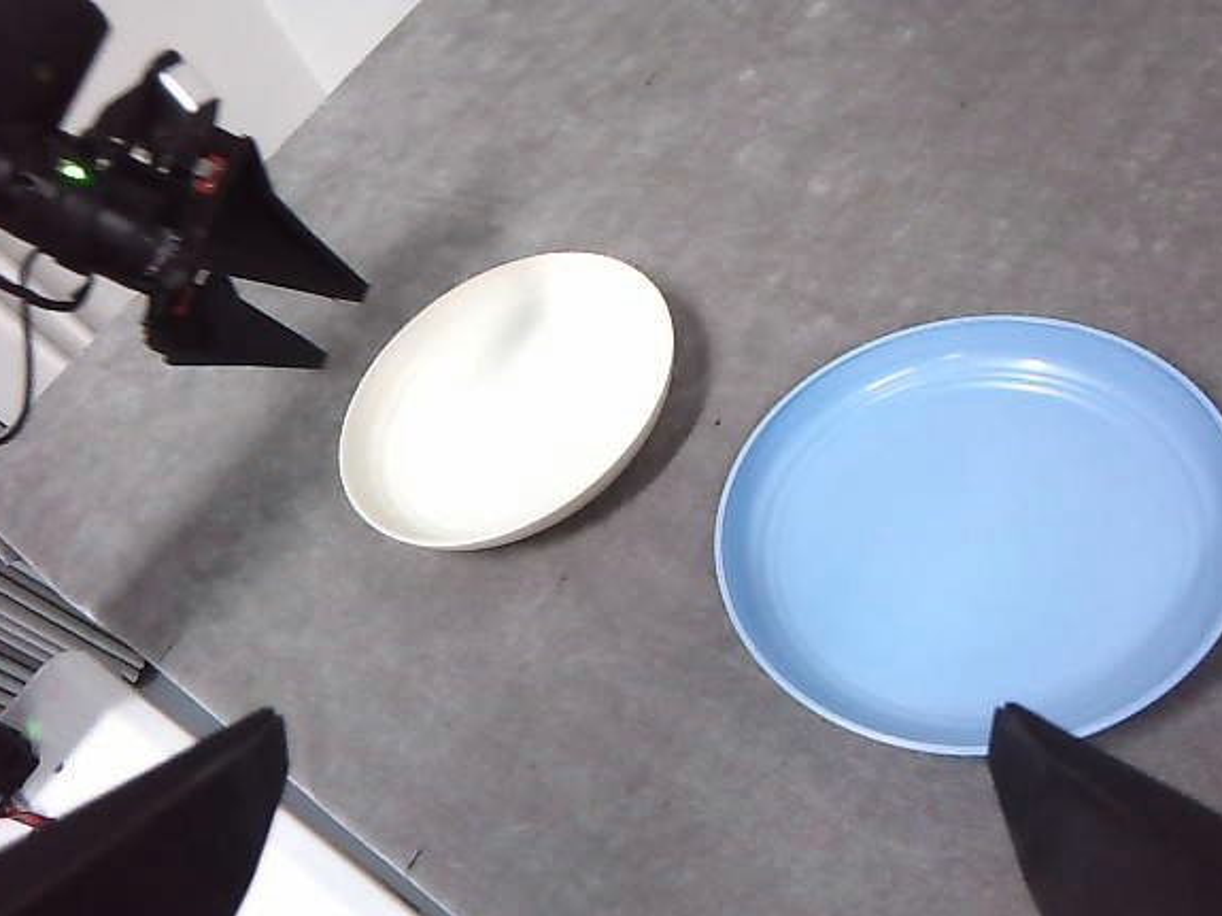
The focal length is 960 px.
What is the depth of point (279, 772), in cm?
12.4
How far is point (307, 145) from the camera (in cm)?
79.9
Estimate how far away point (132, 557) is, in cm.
59.3
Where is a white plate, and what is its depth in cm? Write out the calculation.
Location: (515, 398)
Endpoints: (380, 530), (637, 273)
Size in the image = sqrt((637 - 380)^2 + (530 - 273)^2) = 363 px
Physical size: about 19.4 cm
Depth = focal length * physical size / size in the image = 960 * 19.4 / 363 = 51.3 cm
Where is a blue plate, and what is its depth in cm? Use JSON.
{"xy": [991, 511], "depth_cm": 39.3}
